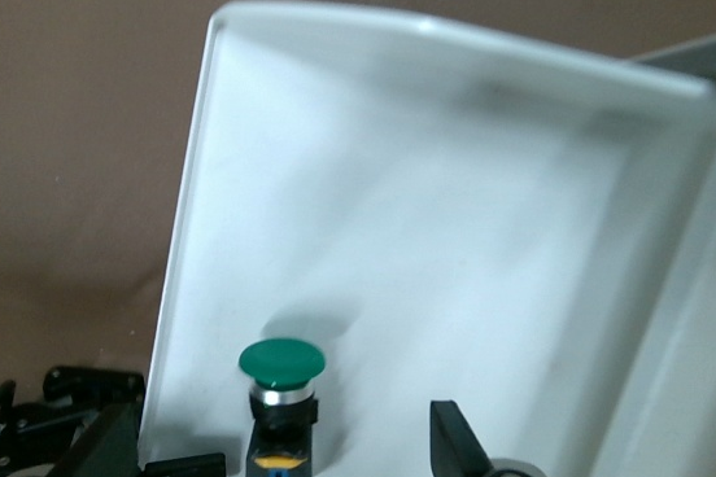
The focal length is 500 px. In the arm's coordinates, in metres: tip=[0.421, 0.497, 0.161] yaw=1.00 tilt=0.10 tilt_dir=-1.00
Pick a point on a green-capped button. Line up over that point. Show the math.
Green-capped button: pixel (283, 363)
Where the gripper would land: (298, 319)
Error right in the image ≈ -0.006 m
Error up in the image ≈ -0.012 m
Image right, in the arm's axes = (cos(yaw), sin(yaw)) = (cos(1.00), sin(1.00)) = (0.540, 0.841)
Image up, in the arm's axes = (-sin(yaw), cos(yaw)) = (-0.841, 0.540)
Move = error right × image right + error up × image up = -0.006 × (0.540, 0.841) + (-0.012) × (-0.841, 0.540) = (0.007, -0.012) m
Target = tip + move = (0.421, 0.497) + (0.007, -0.012) = (0.428, 0.485) m
Length of the move = √(0.007² + (-0.012)²) = 0.014 m
Lined up to begin with (within 0.02 m)? 0.014 < 0.02, so yes
